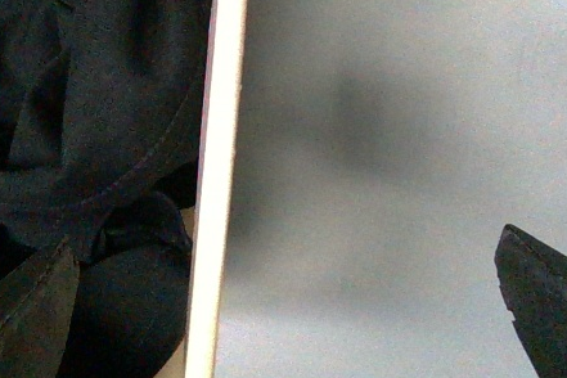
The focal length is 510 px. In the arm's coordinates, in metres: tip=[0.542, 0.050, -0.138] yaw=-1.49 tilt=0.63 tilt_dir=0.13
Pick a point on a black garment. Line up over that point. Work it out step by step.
Black garment: at (10, 71)
Going straight down, the gripper lands at: (253, 202)
Gap right in the picture ~ -0.112 m
Gap up in the picture ~ 0.059 m
Picture right, in the arm's axes = (cos(yaw), sin(yaw)) = (cos(-1.49), sin(-1.49)) = (0.081, -0.997)
Picture up, in the arm's axes = (-sin(yaw), cos(yaw)) = (0.997, 0.081)
Move = gap right * picture right + gap up * picture up = -0.112 * (0.081, -0.997) + 0.059 * (0.997, 0.081) = (0.050, 0.116) m
Target = tip + move = (0.542, 0.050) + (0.050, 0.116) = (0.592, 0.166) m
Distance to move = sqrt(0.050**2 + 0.116**2) = 0.126 m
Lined up already (within 0.02 m)? 0.126 >= 0.02, so no
